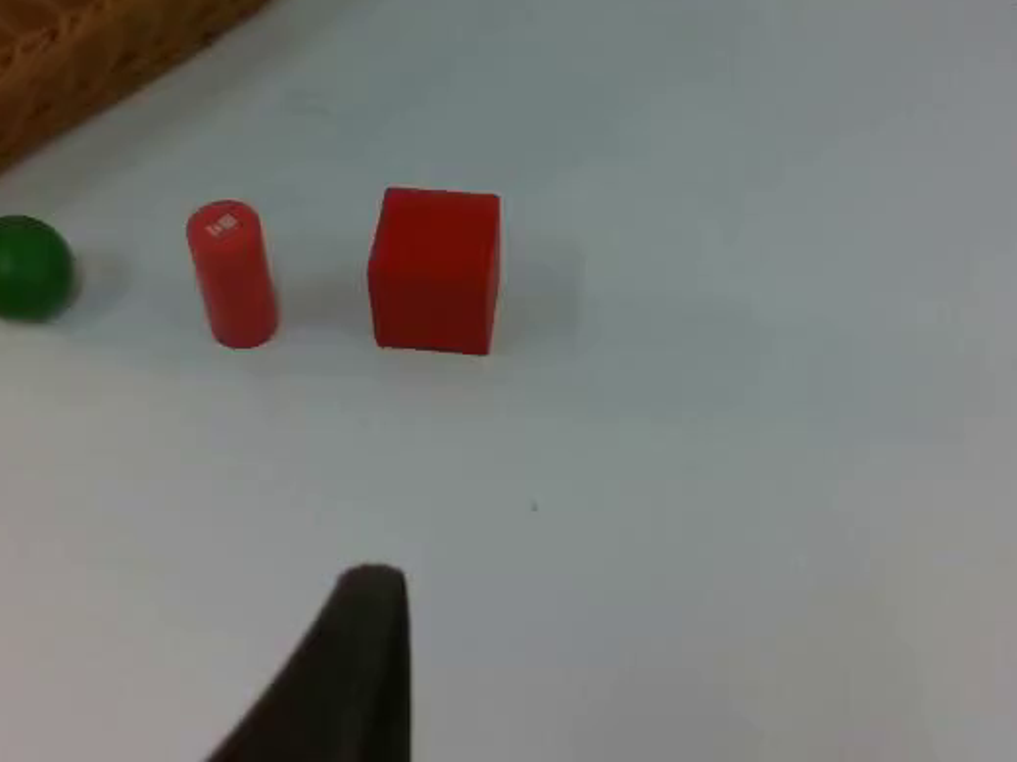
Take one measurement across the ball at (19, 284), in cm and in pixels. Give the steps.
Real size ≈ 4.4 cm
Edges: (19, 216), (19, 322)
Apparent size = 322 - 216 = 106 px
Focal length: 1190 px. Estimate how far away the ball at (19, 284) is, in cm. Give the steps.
Depth = focal length × real size / apparent size = 1190 × 4.4 / 106 = 49.4 cm
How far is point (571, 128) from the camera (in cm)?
58.5
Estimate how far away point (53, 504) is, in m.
0.45
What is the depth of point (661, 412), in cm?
47.2
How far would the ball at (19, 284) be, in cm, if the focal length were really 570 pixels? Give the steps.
Depth = focal length × real size / apparent size = 570 × 4.4 / 106 = 23.7 cm
